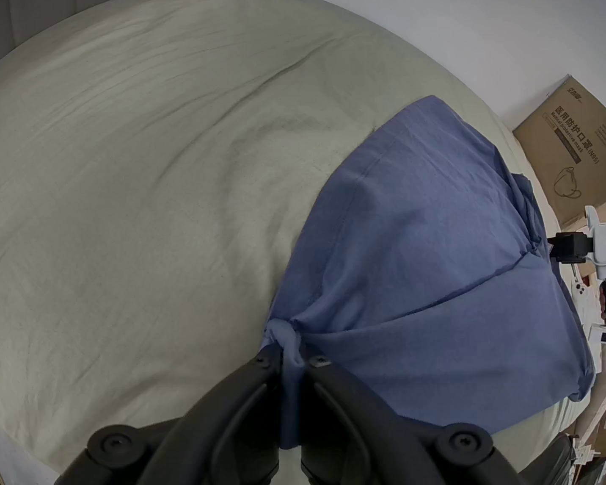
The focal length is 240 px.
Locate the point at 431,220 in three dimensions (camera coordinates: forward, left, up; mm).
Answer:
(171, -100, 18)

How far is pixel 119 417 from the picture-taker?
2.38 inches

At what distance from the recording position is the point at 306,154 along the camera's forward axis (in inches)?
5.82

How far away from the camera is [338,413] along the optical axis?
61mm

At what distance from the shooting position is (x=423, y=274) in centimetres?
15.1

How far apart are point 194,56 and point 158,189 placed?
0.16 m

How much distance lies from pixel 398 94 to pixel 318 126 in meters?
0.19

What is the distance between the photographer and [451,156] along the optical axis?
22.9 cm

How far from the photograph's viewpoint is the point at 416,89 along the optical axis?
0.31m

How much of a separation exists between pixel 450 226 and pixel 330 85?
17.2cm

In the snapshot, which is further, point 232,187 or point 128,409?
point 232,187

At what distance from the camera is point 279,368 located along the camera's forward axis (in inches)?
3.31

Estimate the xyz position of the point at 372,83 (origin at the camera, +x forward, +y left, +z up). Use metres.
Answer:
(0.249, -0.088, 0.196)

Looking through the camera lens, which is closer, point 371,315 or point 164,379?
point 164,379

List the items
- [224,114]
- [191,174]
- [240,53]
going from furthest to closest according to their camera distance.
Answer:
[240,53] → [224,114] → [191,174]

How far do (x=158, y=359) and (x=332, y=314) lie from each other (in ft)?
0.29

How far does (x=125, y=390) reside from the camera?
0.07m

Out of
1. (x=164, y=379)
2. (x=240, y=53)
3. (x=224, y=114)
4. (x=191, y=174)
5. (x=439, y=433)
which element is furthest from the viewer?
(x=240, y=53)

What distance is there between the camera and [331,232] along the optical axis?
139 millimetres

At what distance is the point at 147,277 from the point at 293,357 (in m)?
0.07

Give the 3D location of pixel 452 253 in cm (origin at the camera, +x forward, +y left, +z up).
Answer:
(16.8, -11.8, -0.8)

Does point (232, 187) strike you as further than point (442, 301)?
No

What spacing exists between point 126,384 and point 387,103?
1.037ft
